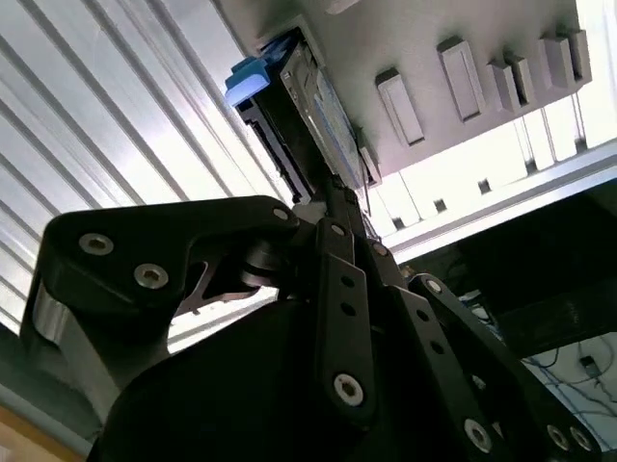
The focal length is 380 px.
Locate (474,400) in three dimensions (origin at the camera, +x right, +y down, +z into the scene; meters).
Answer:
(0.033, 0.034, 0.074)

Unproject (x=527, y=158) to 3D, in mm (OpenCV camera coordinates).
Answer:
(182, -59, 314)

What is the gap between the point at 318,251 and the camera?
10.5cm

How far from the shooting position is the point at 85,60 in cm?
28.4

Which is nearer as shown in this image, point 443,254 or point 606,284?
point 606,284

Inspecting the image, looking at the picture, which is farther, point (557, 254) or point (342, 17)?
point (557, 254)

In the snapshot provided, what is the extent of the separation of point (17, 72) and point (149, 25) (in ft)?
0.38

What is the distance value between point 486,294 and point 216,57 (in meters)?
1.07

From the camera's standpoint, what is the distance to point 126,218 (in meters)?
0.08

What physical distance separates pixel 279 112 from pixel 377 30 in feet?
0.51

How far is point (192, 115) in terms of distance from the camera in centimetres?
30.4

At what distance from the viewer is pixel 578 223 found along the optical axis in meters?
1.10

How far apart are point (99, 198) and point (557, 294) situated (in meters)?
1.05

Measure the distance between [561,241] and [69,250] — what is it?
1.28m

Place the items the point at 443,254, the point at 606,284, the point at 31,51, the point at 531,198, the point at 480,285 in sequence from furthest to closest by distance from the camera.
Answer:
1. the point at 443,254
2. the point at 480,285
3. the point at 606,284
4. the point at 531,198
5. the point at 31,51

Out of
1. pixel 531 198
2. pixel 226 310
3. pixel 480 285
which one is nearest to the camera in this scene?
pixel 531 198

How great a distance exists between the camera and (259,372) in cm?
6.9

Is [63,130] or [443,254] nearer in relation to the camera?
[63,130]

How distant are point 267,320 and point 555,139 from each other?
0.32 metres

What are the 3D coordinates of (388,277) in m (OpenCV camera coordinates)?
(0.024, 0.015, 0.113)

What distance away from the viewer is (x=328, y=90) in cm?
24.3

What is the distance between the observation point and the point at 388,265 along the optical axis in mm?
121

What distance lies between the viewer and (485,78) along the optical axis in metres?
0.27
